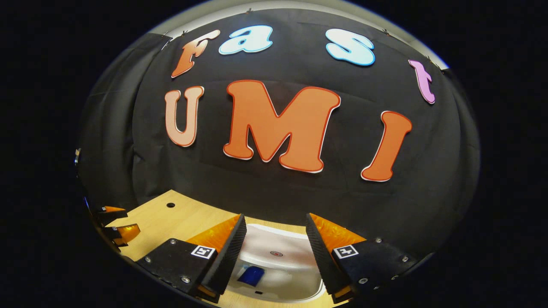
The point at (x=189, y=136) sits 49.2 centimetres from the camera.
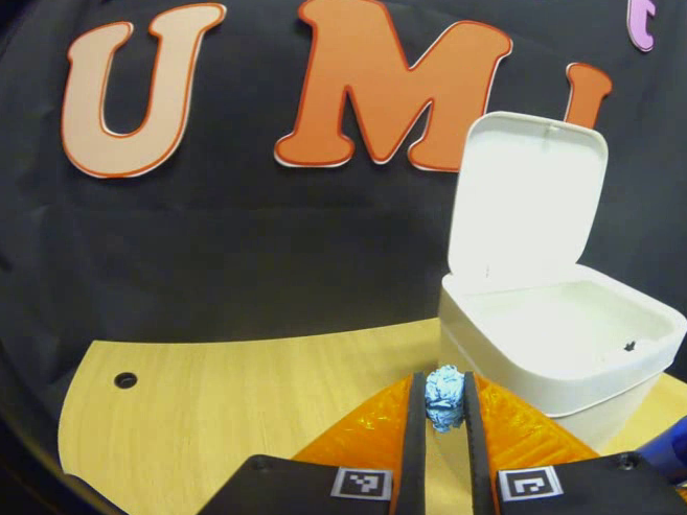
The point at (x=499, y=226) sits 32.7 centimetres from the camera.
